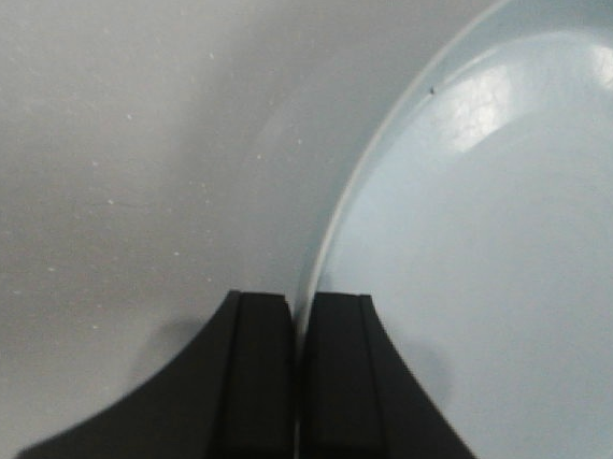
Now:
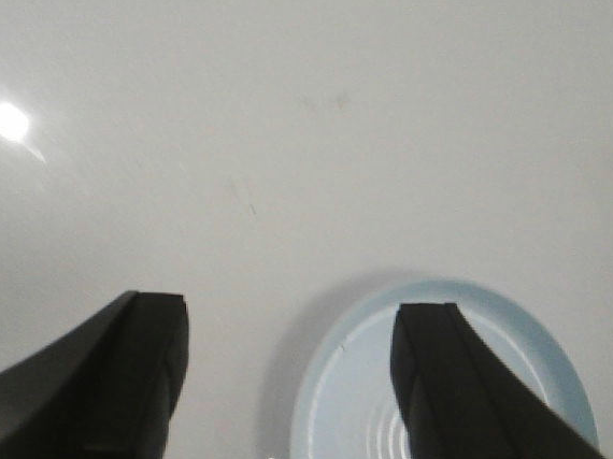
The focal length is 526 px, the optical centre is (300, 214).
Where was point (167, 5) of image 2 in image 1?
out of view
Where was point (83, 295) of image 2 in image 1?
out of view
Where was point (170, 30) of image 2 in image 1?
out of view
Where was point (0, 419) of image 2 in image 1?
on the gripper
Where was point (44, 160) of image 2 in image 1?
out of view
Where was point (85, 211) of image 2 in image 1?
out of view
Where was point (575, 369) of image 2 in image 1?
out of view
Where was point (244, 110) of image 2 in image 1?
out of view
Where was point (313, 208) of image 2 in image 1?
out of view
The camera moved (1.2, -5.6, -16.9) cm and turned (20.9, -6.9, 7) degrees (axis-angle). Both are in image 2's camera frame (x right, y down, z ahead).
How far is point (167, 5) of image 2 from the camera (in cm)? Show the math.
Match in image 1: out of view, so can't triangulate
Estimated depth ≈ 34.2 cm
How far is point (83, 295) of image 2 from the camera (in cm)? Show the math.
Match in image 1: out of view, so can't triangulate
Estimated depth ≈ 29.7 cm
